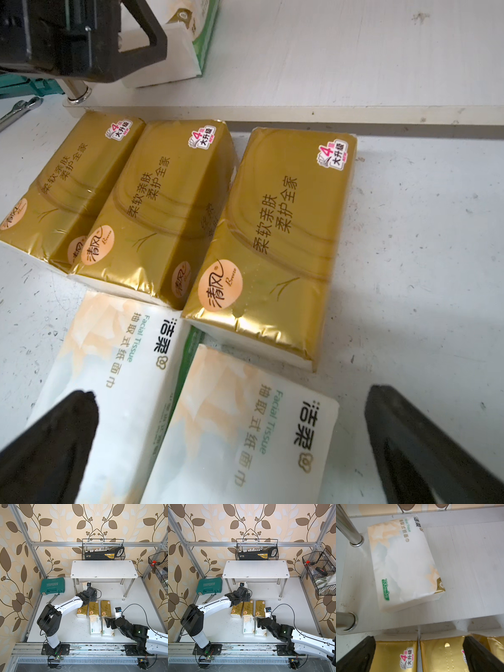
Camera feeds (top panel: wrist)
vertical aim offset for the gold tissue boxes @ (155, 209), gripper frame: up 0.014 m
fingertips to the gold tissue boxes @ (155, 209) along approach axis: 0.143 m
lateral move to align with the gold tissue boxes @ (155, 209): left 0.055 m
